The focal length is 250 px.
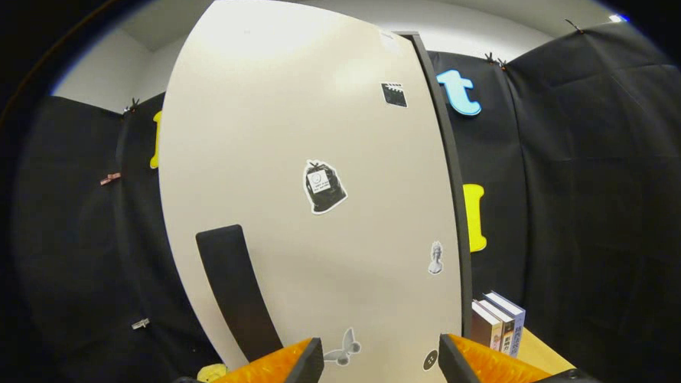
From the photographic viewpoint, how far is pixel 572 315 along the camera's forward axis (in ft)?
1.769

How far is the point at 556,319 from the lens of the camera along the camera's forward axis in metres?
0.614

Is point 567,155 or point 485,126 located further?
point 485,126

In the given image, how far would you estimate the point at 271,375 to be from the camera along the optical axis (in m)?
0.084

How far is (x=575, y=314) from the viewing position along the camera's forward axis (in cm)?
52.8

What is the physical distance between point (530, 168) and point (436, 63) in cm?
66.5

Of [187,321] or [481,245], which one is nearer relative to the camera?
[187,321]

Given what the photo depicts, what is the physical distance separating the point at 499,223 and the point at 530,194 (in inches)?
8.82

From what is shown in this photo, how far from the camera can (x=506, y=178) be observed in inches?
34.27

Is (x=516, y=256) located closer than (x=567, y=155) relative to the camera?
No

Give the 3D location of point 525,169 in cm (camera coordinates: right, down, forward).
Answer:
(78.4, -14.9, 87.5)

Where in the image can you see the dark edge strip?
(455,178)

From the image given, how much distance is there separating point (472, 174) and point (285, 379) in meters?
0.971

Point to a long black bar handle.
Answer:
(236, 293)

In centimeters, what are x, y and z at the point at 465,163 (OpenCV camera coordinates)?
(47.0, -14.0, 87.6)

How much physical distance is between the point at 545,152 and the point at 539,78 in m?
0.388

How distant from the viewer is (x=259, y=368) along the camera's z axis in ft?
0.299

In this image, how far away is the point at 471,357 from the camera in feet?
0.280

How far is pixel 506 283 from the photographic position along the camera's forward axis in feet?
2.773
